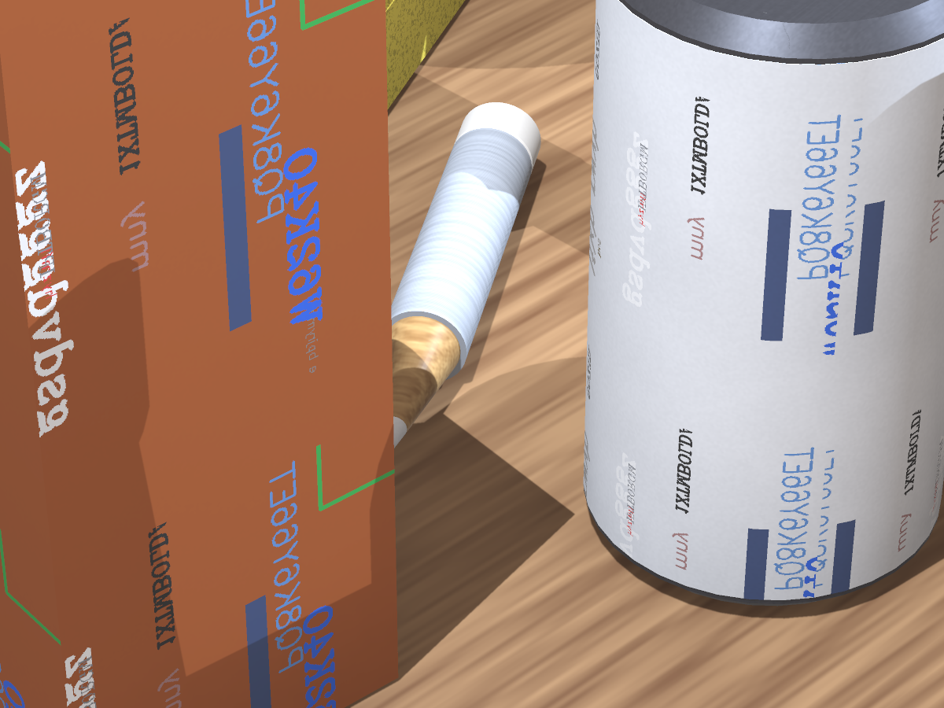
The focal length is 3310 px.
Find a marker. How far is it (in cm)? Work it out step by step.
Location: (458, 254)
Edge pixels: (409, 260), (490, 289)
Apparent size = sqrt((490 - 409)^2 + (289 - 260)^2) = 86 px
Physical size ≈ 1.7 cm
Distance from the camera = focal length * physical size / apparent size = 3310 * 1.7 / 86 = 65.4 cm
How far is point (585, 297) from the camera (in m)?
0.67
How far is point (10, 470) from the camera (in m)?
0.50
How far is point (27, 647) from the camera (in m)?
0.53
